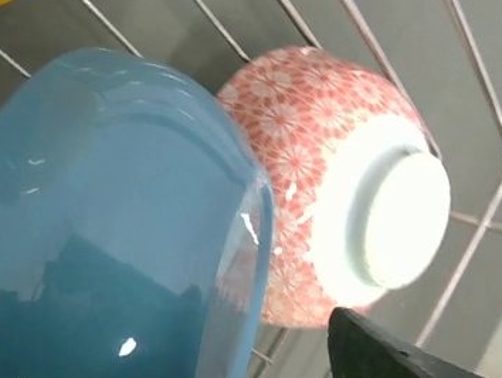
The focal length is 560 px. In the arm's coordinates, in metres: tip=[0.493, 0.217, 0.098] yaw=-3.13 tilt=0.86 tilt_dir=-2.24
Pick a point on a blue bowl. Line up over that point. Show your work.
Blue bowl: at (98, 283)
Spot straight below the gripper: (49, 260)
Offset right in the picture ≈ -0.041 m (as if seen from straight overhead; perspective puts the point's pixel right of the landing spot)
Offset up in the picture ≈ 0.026 m (as if seen from straight overhead; perspective puts the point's pixel below the landing spot)
Picture right, in the arm's axes = (cos(yaw), sin(yaw)) = (cos(-3.13), sin(-3.13)) = (-1.000, -0.012)
Picture up, in the arm's axes = (-sin(yaw), cos(yaw)) = (0.012, -1.000)
Move = offset right * picture right + offset up * picture up = -0.041 * (-1.000, -0.012) + 0.026 * (0.012, -1.000) = (0.041, -0.026) m
New position = tip + move = (0.493, 0.217) + (0.041, -0.026) = (0.534, 0.191) m
Distance to move = sqrt(0.041^2 + (-0.026)^2) = 0.049 m
Lined up before the move (within 0.02 m)? 0.049 >= 0.02, so no
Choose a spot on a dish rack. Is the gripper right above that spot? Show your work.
Dish rack: at (451, 4)
Spot straight below the gripper: (49, 260)
Offset right in the picture ≈ 0.232 m
Offset up in the picture ≈ 0.112 m
Picture right, in the arm's axes = (cos(yaw), sin(yaw)) = (cos(-3.13), sin(-3.13)) = (-1.000, -0.012)
Picture up, in the arm's axes = (-sin(yaw), cos(yaw)) = (0.012, -1.000)
Move = offset right * picture right + offset up * picture up = 0.232 * (-1.000, -0.012) + 0.112 * (0.012, -1.000) = (-0.231, -0.115) m
New position = tip + move = (0.493, 0.217) + (-0.231, -0.115) = (0.262, 0.102) m
Distance to move = sqrt((-0.231)^2 + (-0.115)^2) = 0.258 m
Lined up (within 0.02 m)? 0.258 >= 0.02, so no
